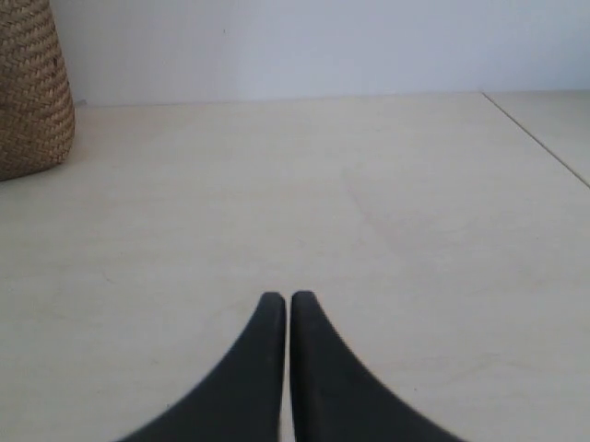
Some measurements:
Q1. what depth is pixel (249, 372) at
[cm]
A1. 7.8 centimetres

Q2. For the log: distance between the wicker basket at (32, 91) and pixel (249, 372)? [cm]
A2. 47.5 centimetres

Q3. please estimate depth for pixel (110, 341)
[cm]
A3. 32.3 centimetres

